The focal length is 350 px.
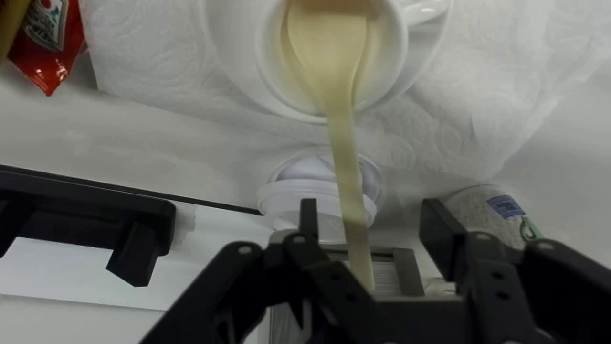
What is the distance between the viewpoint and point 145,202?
26.2 centimetres

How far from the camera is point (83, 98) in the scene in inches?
8.26

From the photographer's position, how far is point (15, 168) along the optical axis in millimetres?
247

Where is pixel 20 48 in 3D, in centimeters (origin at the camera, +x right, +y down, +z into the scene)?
(-14.1, -6.2, 17.2)

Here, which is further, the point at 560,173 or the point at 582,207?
the point at 582,207

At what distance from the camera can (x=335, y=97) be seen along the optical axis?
153 mm

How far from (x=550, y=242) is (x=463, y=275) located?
1.26 inches

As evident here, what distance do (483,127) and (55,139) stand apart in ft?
0.926

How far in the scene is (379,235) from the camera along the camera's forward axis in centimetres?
31.7

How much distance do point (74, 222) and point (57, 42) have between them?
0.149m

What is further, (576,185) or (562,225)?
(562,225)

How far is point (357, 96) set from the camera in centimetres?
15.6

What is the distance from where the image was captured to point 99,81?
7.67 inches

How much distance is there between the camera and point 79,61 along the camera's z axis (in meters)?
0.194

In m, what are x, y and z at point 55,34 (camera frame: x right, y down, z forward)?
(-0.119, -0.066, 0.166)

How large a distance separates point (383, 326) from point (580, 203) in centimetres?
29.9

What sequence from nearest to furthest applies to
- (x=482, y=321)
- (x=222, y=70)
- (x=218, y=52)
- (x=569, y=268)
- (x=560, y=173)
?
1. (x=482, y=321)
2. (x=569, y=268)
3. (x=218, y=52)
4. (x=222, y=70)
5. (x=560, y=173)

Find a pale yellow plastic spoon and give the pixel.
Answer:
[347, 167]
